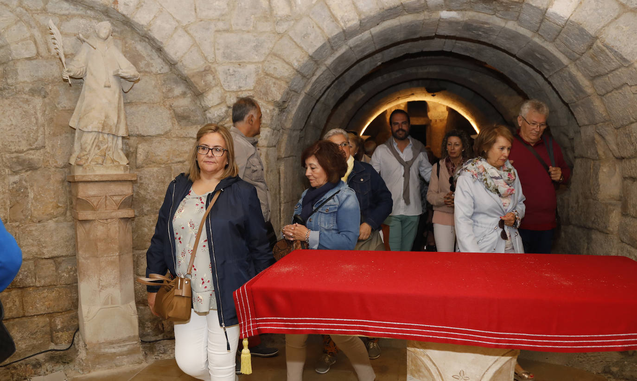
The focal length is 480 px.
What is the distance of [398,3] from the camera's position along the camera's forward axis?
358 cm

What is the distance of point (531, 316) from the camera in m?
1.66

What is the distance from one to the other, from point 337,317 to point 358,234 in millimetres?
856

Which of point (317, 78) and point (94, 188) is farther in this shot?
point (317, 78)

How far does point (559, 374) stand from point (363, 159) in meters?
2.68

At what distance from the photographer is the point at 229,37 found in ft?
12.1

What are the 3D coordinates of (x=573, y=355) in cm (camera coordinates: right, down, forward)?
(176, 114, 334)

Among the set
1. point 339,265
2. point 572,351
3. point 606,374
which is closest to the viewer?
point 572,351

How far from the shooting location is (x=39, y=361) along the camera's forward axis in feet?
11.7

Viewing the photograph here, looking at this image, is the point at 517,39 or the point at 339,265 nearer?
the point at 339,265

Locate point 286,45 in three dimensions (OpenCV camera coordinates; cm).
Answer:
(-24, -112, 372)

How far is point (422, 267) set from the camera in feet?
6.99

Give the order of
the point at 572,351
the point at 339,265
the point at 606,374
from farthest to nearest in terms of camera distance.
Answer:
the point at 606,374
the point at 339,265
the point at 572,351

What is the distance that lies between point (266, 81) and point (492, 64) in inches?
98.0

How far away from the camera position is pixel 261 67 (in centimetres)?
375

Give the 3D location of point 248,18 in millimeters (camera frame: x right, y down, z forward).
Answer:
(-532, -1314, 3688)

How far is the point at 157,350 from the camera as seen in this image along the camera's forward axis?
366 cm

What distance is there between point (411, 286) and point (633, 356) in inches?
96.9

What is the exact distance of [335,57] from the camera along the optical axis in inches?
155

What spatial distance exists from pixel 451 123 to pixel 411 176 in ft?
37.1

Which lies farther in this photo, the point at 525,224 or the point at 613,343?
the point at 525,224

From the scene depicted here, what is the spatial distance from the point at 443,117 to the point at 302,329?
14212mm

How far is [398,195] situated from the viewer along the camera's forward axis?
4.26 metres
